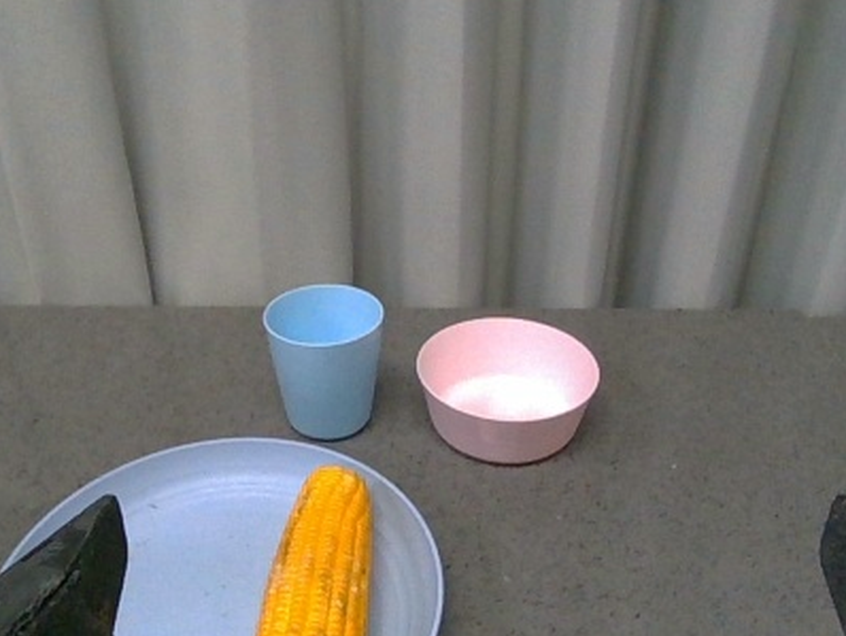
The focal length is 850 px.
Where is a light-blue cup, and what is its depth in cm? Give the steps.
Position in the image: (313, 386)
Opposite edges: (273, 362), (377, 362)
Size in pixels = 377 - 273 = 104 px
Real size ≈ 6.6 cm
Depth = focal length * real size / size in pixels = 850 * 6.6 / 104 = 53.9 cm
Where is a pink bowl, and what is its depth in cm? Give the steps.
Position in the image: (511, 381)
Opposite edges: (426, 390), (594, 390)
Size in pixels = 594 - 426 = 168 px
Real size ≈ 11.2 cm
Depth = focal length * real size / size in pixels = 850 * 11.2 / 168 = 56.7 cm
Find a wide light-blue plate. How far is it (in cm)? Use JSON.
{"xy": [209, 503], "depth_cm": 50.1}
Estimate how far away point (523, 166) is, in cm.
69.7
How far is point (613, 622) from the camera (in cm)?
43.1
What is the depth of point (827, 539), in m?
0.100
